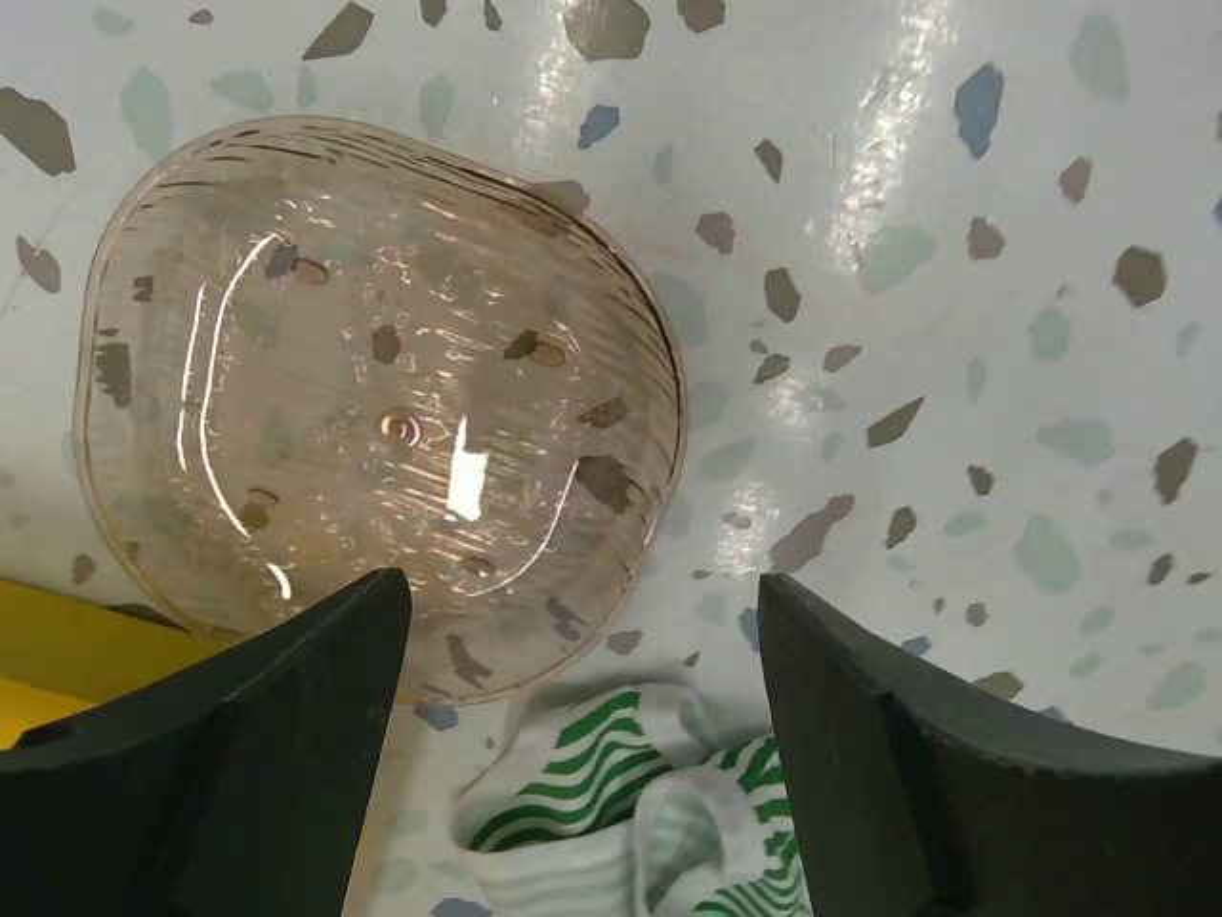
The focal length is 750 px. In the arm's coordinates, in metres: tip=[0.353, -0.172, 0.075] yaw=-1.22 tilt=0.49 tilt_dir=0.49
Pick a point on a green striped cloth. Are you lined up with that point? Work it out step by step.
Green striped cloth: pixel (608, 812)
Where the gripper would land: (606, 475)
Offset right in the image: about 0.003 m
Offset up in the image: about -0.109 m
Image right, in the arm's axes = (cos(yaw), sin(yaw)) = (cos(-1.22), sin(-1.22)) = (0.344, -0.939)
Image up, in the arm's axes = (-sin(yaw), cos(yaw)) = (0.939, 0.344)
Move = offset right * image right + offset up * image up = 0.003 * (0.344, -0.939) + (-0.109) * (0.939, 0.344) = (-0.101, -0.040) m
New position = tip + move = (0.353, -0.172) + (-0.101, -0.040) = (0.252, -0.212) m
Distance to move = sqrt((-0.101)^2 + (-0.040)^2) = 0.109 m
Lined up (within 0.02 m)? 0.109 >= 0.02, so no
